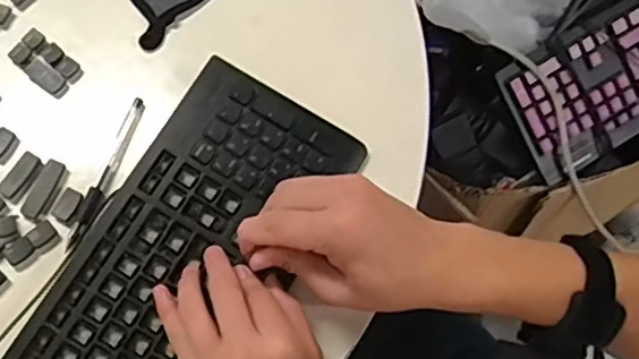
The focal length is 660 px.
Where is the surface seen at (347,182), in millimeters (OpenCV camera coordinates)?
(17, 3, 434)

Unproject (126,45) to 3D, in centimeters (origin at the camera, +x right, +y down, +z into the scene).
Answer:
(-16.3, -11.1, 54.3)

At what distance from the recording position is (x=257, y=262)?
0.437m

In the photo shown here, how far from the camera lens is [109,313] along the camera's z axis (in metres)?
0.451

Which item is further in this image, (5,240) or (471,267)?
(5,240)

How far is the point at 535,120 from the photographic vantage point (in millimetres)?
768

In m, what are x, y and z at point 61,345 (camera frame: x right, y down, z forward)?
(-0.181, 0.116, 0.438)

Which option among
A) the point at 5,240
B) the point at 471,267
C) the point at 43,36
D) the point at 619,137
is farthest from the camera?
the point at 619,137

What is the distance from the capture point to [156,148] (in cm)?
49.1

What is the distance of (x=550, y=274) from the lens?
44.1 cm

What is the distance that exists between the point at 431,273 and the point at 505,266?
4.9cm

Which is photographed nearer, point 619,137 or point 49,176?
point 49,176

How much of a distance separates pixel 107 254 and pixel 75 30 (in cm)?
20.5

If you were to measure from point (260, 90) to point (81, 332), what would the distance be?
0.227 m

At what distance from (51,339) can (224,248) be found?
0.450 ft

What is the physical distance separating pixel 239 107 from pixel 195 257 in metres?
0.123

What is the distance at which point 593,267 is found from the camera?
451 mm

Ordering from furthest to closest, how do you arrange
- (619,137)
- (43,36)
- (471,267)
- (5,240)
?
1. (619,137)
2. (43,36)
3. (5,240)
4. (471,267)

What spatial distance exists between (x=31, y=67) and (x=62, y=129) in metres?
0.063

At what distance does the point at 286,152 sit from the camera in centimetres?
50.6

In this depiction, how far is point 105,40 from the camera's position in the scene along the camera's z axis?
0.545 m

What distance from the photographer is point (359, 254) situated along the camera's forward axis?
406 millimetres

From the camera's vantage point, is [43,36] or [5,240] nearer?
[5,240]
